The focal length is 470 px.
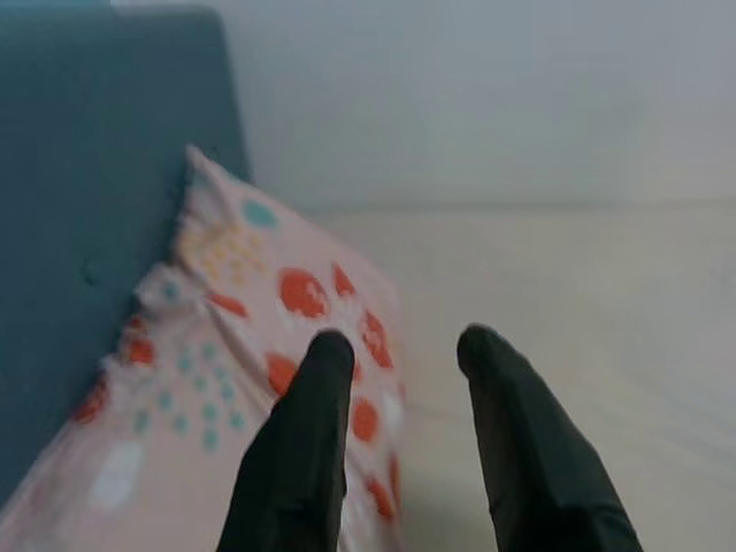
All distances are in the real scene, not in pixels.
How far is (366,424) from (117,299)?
11.27 inches

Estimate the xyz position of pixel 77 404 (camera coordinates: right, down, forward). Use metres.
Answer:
(-0.247, 0.107, 0.394)

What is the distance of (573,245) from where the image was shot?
96.3 cm

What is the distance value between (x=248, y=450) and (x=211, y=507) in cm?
32.8

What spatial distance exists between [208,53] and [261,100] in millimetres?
185

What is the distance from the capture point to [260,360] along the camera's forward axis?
44.4cm

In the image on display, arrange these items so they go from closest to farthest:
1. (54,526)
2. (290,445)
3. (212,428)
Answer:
1. (290,445)
2. (54,526)
3. (212,428)

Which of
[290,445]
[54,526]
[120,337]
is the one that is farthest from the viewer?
[120,337]

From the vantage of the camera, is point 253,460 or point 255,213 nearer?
point 253,460

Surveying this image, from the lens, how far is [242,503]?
64 millimetres

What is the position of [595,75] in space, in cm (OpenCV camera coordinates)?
(46.2, -41.6, 96.3)

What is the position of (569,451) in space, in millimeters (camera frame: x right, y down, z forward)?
(29, 25, 68)

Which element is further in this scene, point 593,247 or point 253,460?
point 593,247

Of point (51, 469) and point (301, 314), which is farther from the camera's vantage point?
point (301, 314)

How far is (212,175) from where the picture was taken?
667mm

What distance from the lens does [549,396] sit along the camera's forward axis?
7.9cm

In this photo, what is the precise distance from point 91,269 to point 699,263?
1002 mm

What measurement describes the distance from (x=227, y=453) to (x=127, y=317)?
0.201 metres

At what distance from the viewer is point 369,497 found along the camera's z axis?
17.39 inches

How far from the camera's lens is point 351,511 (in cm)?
41.3

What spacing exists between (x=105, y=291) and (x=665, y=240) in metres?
1.010

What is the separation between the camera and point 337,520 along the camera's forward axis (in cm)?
7.3

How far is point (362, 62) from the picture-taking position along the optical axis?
94.2cm
